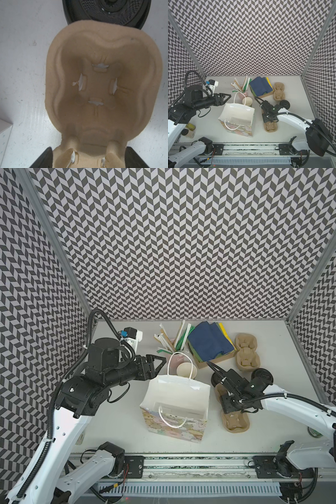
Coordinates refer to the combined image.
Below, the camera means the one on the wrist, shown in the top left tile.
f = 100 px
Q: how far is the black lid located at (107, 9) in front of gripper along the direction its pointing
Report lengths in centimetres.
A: It's 5.4cm.
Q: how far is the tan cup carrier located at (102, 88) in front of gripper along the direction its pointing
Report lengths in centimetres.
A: It's 5.4cm.
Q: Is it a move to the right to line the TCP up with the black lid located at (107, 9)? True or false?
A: True.
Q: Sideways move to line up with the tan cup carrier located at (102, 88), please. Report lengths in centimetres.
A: 2.2cm to the right, roughly.
